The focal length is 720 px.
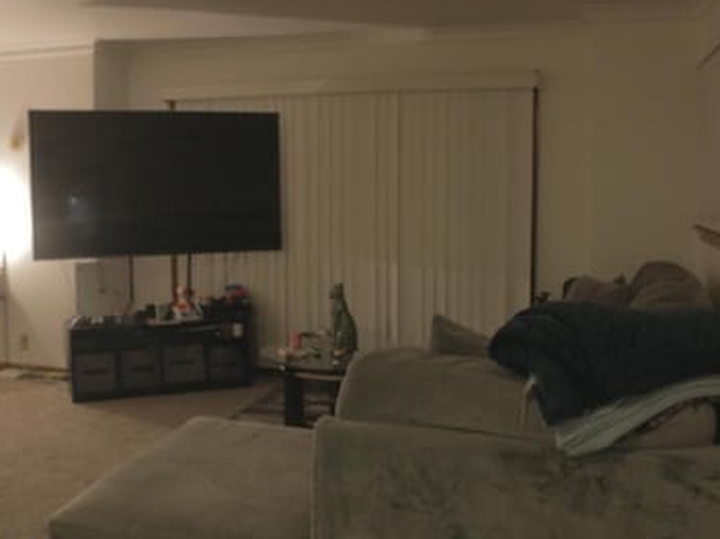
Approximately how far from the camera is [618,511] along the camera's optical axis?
5.21ft

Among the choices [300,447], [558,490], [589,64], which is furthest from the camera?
[589,64]

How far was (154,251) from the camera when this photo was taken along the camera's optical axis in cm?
446

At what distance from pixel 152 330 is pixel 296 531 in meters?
2.94

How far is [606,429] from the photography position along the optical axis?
1583 mm

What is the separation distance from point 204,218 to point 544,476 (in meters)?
3.36

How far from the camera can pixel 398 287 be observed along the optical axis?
483cm

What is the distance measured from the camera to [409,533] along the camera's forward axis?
5.49ft

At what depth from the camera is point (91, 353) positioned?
439 centimetres

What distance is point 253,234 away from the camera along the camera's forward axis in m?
4.71

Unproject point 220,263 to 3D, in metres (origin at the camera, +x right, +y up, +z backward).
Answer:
(-1.01, 0.05, -5.09)

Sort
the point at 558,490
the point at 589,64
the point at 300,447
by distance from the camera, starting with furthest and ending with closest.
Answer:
the point at 589,64 → the point at 300,447 → the point at 558,490

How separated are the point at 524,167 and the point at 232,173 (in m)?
1.85

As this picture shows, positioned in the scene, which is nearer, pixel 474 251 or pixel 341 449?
pixel 341 449

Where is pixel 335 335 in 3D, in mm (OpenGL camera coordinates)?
(-133, -334, -3662)

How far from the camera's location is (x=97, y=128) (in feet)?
14.0

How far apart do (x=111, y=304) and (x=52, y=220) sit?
0.97 meters

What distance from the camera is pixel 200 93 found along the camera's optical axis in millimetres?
4967

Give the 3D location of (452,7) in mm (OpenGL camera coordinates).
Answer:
(491, 1426, -3931)

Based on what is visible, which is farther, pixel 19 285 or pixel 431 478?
pixel 19 285

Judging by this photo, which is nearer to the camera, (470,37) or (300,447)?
(300,447)

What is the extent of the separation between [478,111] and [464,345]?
9.20 feet

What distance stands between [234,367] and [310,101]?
6.12 ft
